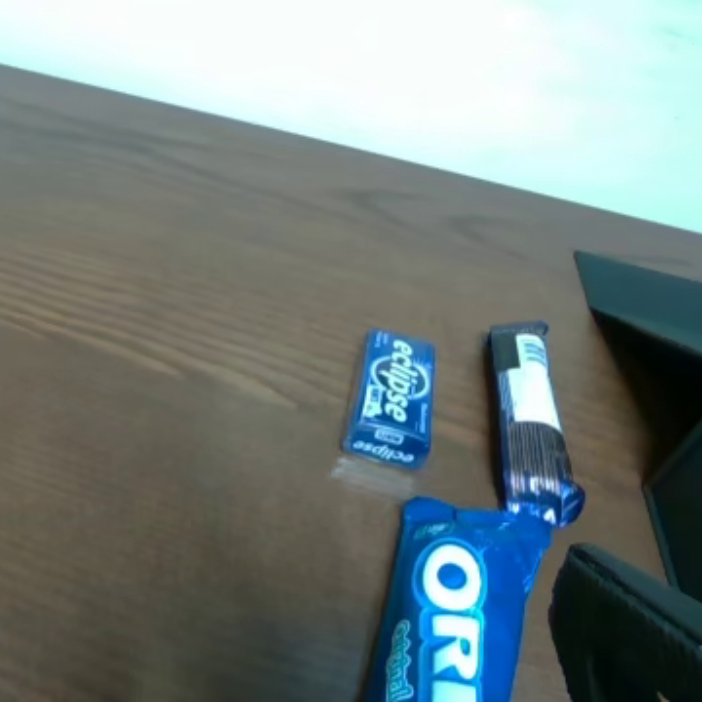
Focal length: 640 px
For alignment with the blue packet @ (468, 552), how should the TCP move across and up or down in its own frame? 7.8 cm right / 9.7 cm down
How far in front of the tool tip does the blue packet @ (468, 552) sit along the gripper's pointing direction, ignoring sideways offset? about 10.7 cm
